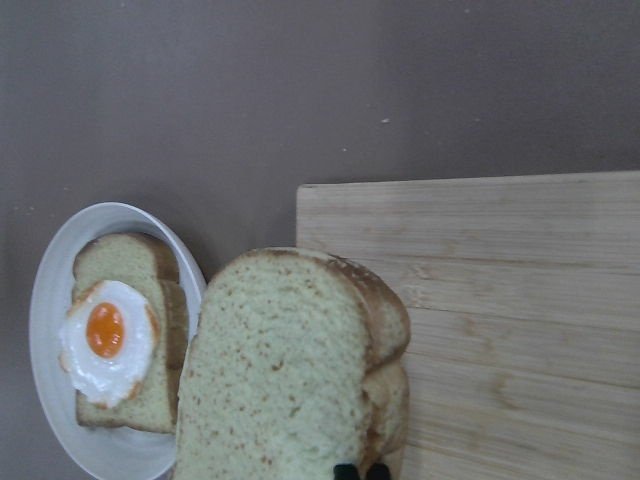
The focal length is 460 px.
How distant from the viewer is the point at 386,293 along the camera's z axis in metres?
0.149

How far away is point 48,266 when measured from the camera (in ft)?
1.261

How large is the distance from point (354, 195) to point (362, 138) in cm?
4.1

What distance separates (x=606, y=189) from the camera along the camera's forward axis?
0.194 meters

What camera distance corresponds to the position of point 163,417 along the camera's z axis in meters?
0.312

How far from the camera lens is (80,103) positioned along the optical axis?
44.2 centimetres

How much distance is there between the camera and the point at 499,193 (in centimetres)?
21.8

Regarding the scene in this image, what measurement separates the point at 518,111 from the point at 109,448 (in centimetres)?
36.7

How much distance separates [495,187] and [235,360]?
14.3 cm

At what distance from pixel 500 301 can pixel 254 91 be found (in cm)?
21.6

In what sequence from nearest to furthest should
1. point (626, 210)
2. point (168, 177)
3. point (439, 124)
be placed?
point (626, 210)
point (439, 124)
point (168, 177)

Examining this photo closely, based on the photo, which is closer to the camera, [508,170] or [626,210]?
[626,210]

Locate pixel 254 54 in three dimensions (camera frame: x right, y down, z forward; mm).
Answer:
(-47, -130, 326)

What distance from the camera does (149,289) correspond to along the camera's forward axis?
0.318 meters

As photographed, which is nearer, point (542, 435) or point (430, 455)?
point (542, 435)

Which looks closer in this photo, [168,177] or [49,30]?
[168,177]

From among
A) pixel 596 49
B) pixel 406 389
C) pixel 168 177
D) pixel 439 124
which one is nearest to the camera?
pixel 406 389

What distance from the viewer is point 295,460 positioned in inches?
5.38

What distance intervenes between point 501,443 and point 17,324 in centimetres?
50.2

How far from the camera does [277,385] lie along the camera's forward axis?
145 millimetres

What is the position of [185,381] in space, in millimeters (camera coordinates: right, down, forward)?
(-50, 52, 169)

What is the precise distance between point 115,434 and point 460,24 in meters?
0.374

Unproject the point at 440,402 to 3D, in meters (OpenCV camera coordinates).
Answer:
(0.059, 0.081, 0.229)
